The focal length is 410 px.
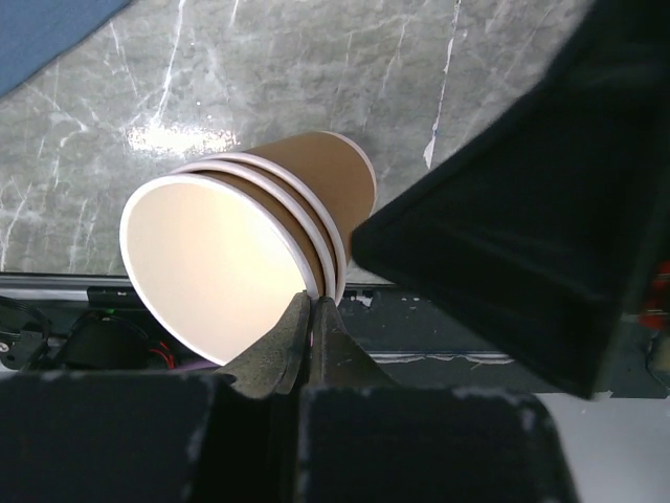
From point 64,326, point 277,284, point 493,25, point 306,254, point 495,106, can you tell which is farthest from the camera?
point 64,326

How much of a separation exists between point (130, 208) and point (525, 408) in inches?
5.73

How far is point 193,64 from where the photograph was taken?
0.263 meters

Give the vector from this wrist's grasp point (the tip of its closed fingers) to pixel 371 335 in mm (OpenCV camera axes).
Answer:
(40, 57, 228)

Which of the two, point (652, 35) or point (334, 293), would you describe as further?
point (334, 293)

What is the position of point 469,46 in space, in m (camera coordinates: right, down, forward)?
(0.090, -0.137, 0.268)

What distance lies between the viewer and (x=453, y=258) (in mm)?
112

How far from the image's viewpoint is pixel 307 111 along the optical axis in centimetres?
28.1

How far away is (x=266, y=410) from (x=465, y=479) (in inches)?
0.96

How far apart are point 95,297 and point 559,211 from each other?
35.7 cm

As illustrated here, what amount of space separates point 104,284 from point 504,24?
0.355m

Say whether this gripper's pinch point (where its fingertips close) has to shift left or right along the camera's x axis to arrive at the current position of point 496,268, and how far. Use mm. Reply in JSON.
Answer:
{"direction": "right", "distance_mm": 47}

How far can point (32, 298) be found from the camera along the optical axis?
1.111 ft

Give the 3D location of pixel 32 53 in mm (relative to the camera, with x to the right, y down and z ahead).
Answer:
(-186, -124, 251)

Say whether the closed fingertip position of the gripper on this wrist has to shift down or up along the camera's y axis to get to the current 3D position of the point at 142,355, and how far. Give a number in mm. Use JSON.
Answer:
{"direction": "down", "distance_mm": 69}

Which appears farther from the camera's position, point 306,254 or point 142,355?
point 142,355

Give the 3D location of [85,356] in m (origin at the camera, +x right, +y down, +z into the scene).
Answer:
(-0.179, 0.074, 0.293)

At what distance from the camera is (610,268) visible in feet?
0.263

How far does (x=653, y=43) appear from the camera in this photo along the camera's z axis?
2.54 inches

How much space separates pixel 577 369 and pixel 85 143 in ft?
1.031

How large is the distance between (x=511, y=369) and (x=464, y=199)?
0.357 metres

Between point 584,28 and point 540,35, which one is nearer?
point 584,28

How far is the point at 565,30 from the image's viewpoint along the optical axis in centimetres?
26.7

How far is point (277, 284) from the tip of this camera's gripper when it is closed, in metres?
0.046

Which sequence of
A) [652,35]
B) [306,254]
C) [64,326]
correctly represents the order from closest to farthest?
[652,35] < [306,254] < [64,326]

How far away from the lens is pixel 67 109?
0.271m

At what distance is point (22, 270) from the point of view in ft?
1.070
